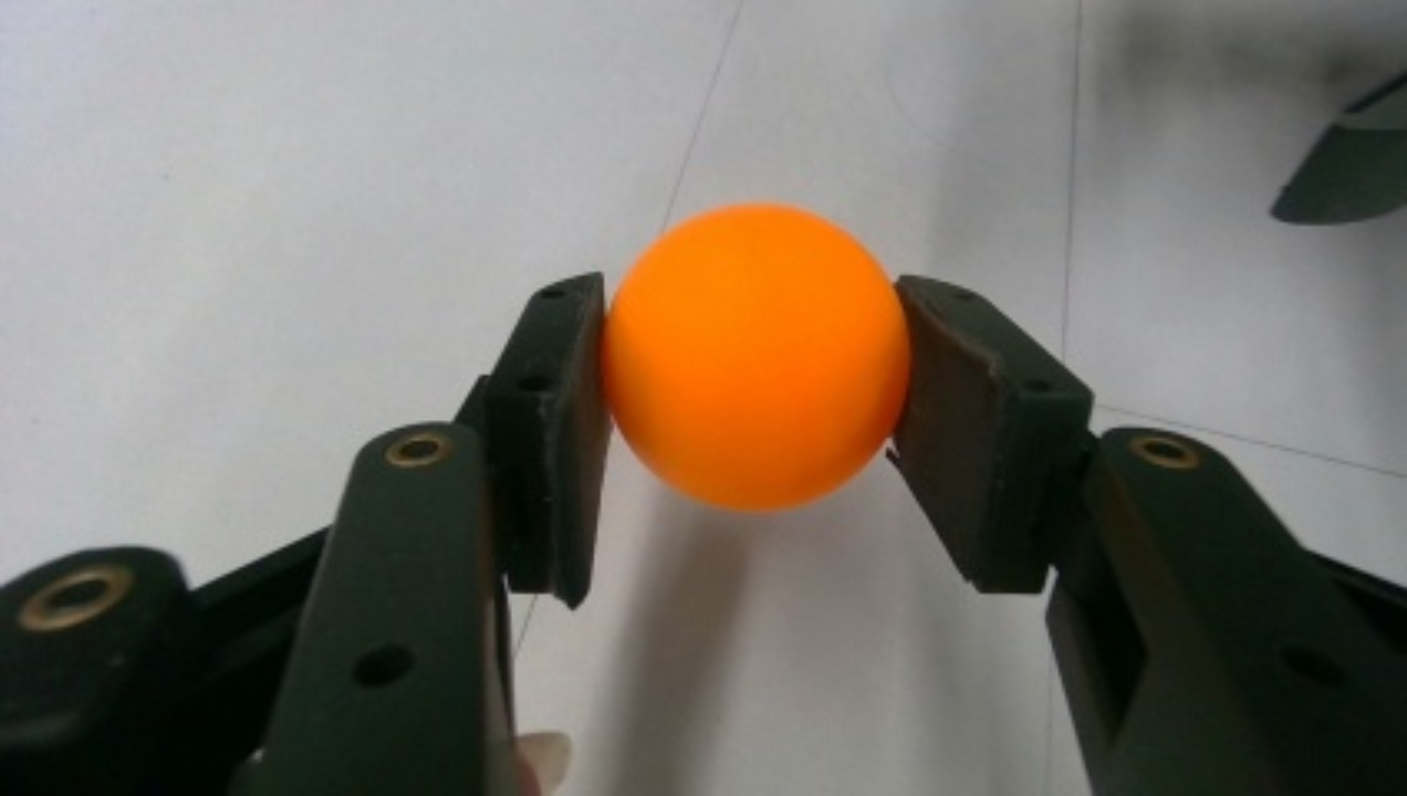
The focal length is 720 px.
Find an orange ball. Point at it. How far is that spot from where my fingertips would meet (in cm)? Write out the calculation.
Where the fingertips would meet: at (734, 367), depth ≈ 10.8 cm
Orange ball: at (754, 343), depth ≈ 7.4 cm
Forward = object depth - fingertip depth = 7.4 - 10.8 = -3.4 cm
Right of the fingertips ≈ 0.1 cm
Down from the fingertips ≈ -0.1 cm
Straight-line distance = sqrt(forward^2 + right^2 + down^2) = sqrt((-3.4)^2 + 0.1^2 + (-0.1)^2) = 3.4 cm
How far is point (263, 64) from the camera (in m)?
0.19
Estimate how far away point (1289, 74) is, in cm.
19.3
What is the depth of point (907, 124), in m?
0.18
